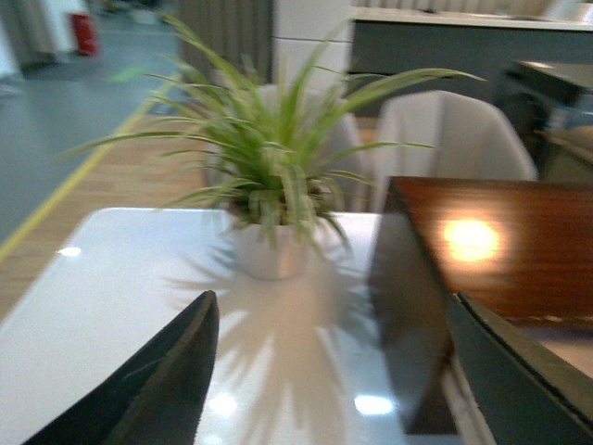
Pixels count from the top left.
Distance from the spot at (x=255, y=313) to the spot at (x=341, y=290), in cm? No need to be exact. 15 cm
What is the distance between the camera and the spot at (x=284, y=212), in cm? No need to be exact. 54 cm
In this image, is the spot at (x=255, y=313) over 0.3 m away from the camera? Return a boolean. true
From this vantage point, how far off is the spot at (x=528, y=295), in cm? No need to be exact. 34 cm
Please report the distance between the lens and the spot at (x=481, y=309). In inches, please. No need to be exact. 4 in
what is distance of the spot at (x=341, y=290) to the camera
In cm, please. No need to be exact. 63 cm
